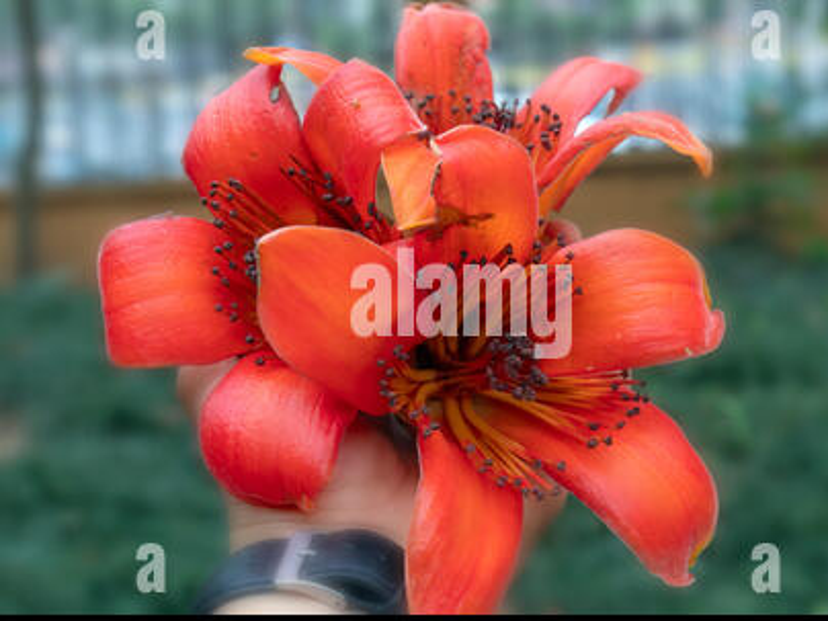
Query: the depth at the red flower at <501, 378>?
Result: 37.4 centimeters.
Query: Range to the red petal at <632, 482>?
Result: 37.0 centimeters.
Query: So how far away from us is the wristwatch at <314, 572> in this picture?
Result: 36.8 centimeters.
